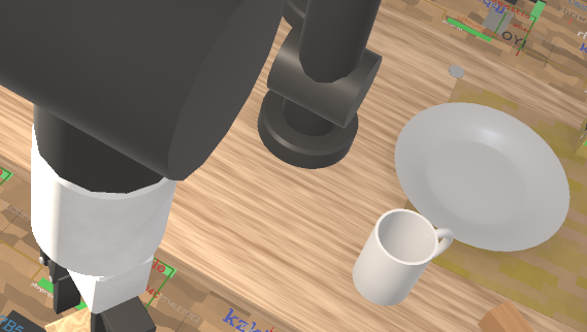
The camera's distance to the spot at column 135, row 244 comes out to 416 mm.
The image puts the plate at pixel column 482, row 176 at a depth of 1048 mm.
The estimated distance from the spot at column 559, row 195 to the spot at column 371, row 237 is 289 mm.
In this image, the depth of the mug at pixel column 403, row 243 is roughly 931 mm.
